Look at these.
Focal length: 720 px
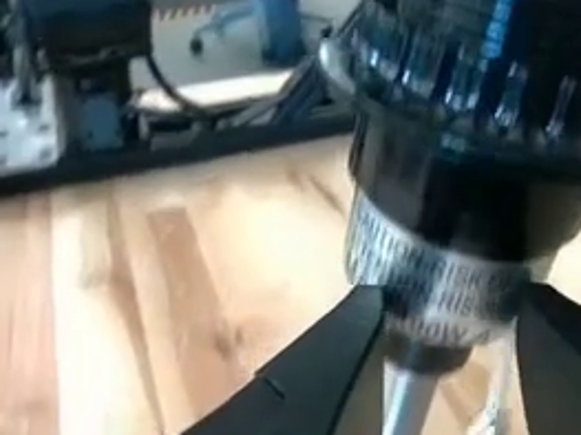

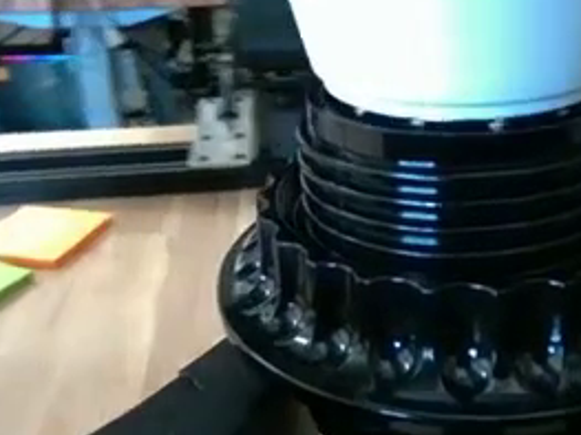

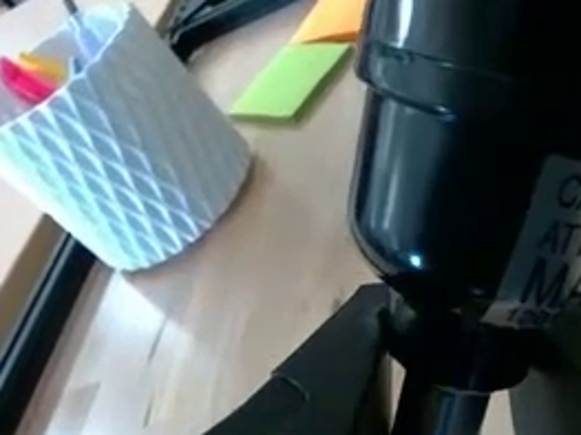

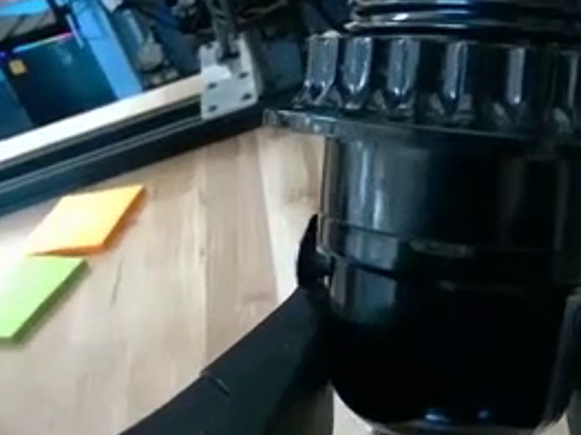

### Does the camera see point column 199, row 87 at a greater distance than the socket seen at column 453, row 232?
yes

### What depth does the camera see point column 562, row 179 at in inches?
Looks like 3.1 in.

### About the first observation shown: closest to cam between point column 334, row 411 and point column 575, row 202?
Point column 334, row 411 sits closer.

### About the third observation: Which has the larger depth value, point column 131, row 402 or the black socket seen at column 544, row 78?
Point column 131, row 402 is the farther one.

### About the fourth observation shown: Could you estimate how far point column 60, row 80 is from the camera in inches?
That's 93.6 in.

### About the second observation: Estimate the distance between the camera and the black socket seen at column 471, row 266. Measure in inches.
Roughly 2.6 in from the viewpoint.

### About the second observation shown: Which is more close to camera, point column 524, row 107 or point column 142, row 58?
Point column 524, row 107 is nearer the lens.

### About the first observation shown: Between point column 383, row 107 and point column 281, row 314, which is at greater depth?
It would be point column 281, row 314.

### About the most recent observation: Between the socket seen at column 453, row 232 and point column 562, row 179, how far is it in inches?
roughly 0.5 in

